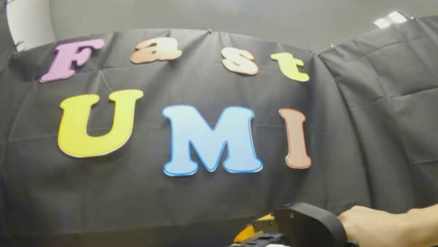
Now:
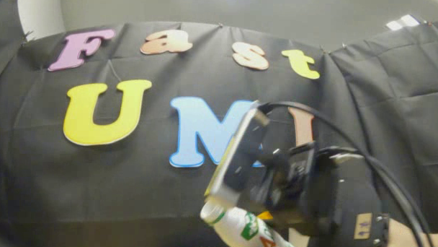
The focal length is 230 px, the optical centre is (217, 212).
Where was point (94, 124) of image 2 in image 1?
[87, 136]
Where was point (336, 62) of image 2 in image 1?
[326, 63]
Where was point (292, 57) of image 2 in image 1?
[282, 60]
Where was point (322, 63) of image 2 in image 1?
[311, 65]
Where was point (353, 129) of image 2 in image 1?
[345, 130]
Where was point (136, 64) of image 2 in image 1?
[127, 74]
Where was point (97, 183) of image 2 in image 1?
[94, 194]
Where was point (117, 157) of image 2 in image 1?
[111, 167]
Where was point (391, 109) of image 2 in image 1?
[382, 109]
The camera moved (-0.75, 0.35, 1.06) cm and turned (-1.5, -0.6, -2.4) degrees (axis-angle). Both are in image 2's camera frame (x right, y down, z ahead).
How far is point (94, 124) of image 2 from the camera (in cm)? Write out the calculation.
In image 1: (87, 136)
Lens distortion: too large to triangulate
Estimated depth ≈ 74.3 cm
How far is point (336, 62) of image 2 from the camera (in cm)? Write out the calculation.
In image 1: (326, 63)
Lens distortion: too large to triangulate
Estimated depth ≈ 98.8 cm
